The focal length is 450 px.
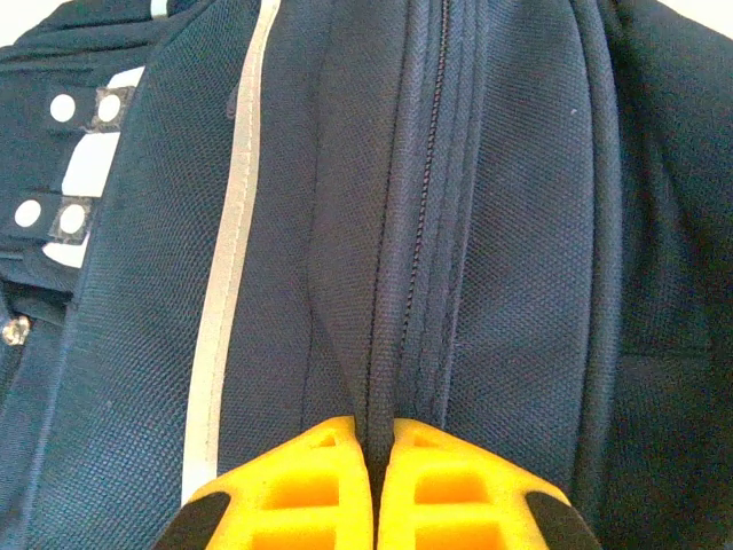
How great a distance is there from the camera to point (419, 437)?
81 millimetres

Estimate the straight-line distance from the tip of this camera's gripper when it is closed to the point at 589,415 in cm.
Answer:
4.8

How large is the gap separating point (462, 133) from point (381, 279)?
0.036 meters

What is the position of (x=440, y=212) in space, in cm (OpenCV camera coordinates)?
(1.5, -1.3, 9.2)

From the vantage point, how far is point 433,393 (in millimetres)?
90

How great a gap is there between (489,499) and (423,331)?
0.111ft

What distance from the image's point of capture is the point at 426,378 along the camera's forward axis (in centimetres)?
9.0

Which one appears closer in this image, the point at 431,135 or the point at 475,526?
the point at 475,526

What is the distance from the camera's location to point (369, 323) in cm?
8.7

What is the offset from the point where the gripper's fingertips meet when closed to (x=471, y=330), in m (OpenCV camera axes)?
(0.022, -0.023, 0.006)

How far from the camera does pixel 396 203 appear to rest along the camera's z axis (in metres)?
0.087

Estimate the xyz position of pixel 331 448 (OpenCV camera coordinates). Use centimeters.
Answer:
(-0.6, 2.9, 7.7)

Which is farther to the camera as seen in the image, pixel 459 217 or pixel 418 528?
pixel 459 217

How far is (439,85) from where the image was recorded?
9.3cm

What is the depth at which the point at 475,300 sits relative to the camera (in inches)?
4.00

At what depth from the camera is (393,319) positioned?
0.085m

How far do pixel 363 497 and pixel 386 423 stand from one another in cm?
2.0

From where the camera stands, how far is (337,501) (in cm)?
6.7

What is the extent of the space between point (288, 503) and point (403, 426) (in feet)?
0.083

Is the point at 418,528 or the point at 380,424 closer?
the point at 418,528

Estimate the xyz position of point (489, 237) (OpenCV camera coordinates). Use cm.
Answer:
(2.9, -0.9, 10.6)
